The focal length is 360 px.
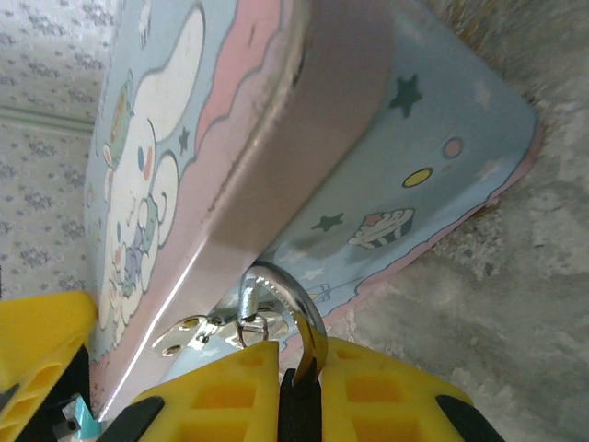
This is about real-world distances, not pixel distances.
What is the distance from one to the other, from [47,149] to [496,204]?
848 millimetres

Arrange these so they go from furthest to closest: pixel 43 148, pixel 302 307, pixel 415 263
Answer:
pixel 43 148 → pixel 415 263 → pixel 302 307

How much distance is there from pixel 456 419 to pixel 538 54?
0.09 m

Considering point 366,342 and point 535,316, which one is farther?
point 366,342

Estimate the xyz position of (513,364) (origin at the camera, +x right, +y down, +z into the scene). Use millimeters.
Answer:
(54, 36, 88)

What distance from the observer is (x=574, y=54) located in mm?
81

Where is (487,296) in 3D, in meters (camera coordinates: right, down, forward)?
(0.050, 0.020, 0.094)

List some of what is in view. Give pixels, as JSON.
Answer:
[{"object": "padlock", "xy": [311, 327]}]

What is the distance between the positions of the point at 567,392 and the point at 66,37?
2.324ft

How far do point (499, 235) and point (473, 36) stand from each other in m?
0.06

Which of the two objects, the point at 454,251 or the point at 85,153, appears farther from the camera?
the point at 85,153

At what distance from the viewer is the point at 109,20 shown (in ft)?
1.74

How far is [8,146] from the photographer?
2.246 feet

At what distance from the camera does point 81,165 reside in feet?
2.44

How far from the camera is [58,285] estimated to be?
25.97 inches

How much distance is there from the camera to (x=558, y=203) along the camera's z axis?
0.08 metres

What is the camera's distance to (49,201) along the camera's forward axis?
69.5cm

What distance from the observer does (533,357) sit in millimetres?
85
